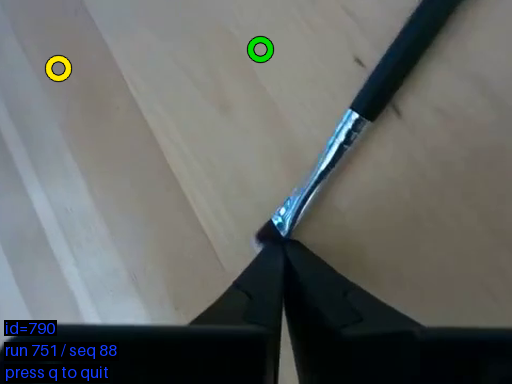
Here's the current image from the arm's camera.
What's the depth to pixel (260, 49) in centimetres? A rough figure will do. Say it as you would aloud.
ten centimetres
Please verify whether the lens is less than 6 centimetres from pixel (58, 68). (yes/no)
no
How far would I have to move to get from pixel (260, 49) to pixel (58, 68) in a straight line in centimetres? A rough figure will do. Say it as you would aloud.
ten centimetres
